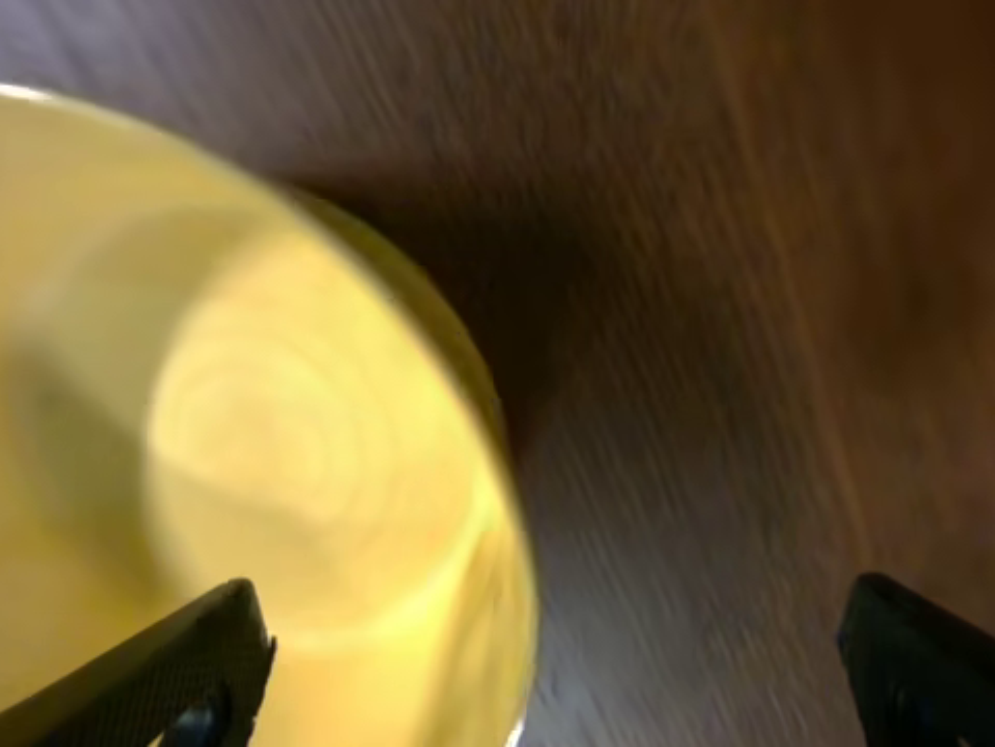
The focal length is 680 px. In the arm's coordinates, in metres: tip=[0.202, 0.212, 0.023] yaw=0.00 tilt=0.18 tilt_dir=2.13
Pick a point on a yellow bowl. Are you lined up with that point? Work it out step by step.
Yellow bowl: pixel (210, 418)
Going straight down, the gripper lands at: (573, 496)
Offset right in the image ≈ -0.070 m
Offset up in the image ≈ 0.013 m
Image right, in the arm's axes = (cos(yaw), sin(yaw)) = (cos(0.00), sin(0.00)) = (1.000, 0.000)
Image up, in the arm's axes = (-sin(yaw), cos(yaw)) = (0.000, 1.000)
Move = offset right × image right + offset up × image up = -0.070 × (1.000, 0.000) + 0.013 × (0.000, 1.000) = (-0.070, 0.013) m
Goal = tip + move = (0.202, 0.212) + (-0.070, 0.013) = (0.132, 0.225) m
Distance to move = √((-0.070)² + 0.013²) = 0.071 m
Lined up (within 0.02 m)? 0.071 ≥ 0.02, so no
